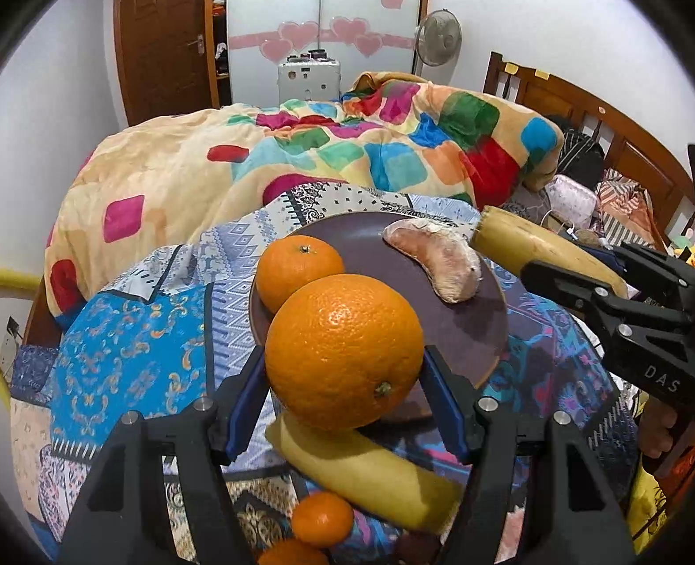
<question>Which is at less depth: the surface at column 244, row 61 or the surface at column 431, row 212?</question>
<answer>surface at column 431, row 212</answer>
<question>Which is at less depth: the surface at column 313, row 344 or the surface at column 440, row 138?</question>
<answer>surface at column 313, row 344</answer>
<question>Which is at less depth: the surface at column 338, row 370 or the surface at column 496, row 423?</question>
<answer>surface at column 496, row 423</answer>
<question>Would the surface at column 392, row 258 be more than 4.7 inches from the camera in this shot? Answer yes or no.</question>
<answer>Yes.</answer>
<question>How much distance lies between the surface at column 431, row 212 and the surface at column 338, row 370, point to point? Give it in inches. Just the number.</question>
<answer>16.3</answer>
